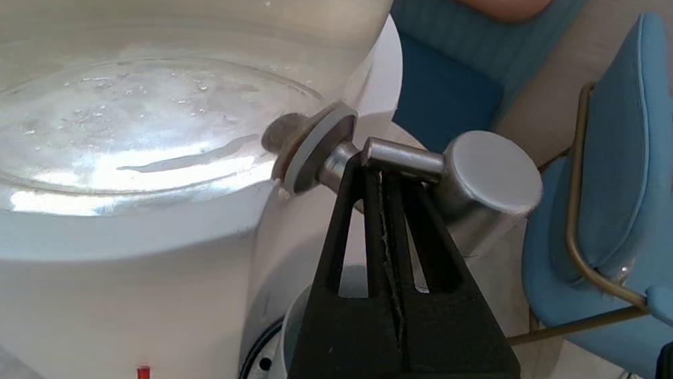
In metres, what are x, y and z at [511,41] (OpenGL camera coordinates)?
(0.420, 0.356, -1.056)

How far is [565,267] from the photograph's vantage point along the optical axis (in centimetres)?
76.8

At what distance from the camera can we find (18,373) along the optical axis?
0.983 ft

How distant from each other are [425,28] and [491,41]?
0.17 meters

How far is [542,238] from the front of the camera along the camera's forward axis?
941 millimetres

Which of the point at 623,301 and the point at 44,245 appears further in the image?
the point at 623,301

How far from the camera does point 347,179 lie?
125 millimetres

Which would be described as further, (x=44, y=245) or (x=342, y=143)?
(x=342, y=143)

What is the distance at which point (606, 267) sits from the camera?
0.65m

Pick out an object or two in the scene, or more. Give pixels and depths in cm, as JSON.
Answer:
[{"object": "blue chair", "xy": [635, 156], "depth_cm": 59.3}, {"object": "tap", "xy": [478, 186], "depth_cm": 11.1}]

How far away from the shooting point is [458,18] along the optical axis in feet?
3.51

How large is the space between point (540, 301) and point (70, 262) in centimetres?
89.8

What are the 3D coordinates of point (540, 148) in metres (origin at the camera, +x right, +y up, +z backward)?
(0.575, 0.115, -1.249)

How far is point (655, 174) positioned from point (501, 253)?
77.6 centimetres

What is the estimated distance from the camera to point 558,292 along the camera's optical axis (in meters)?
0.83

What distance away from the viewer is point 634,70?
0.66m

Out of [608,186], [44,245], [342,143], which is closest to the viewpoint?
[44,245]

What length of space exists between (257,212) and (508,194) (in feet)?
0.24
